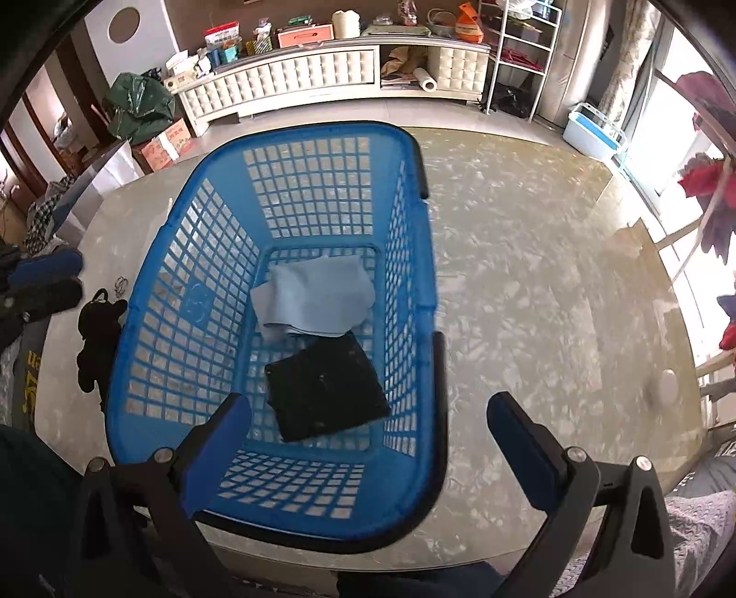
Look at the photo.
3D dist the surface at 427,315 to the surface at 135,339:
6.2 in
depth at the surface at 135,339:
4.6 in
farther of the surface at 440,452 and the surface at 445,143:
the surface at 445,143
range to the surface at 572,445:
7.4 in
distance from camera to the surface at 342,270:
9.5 in
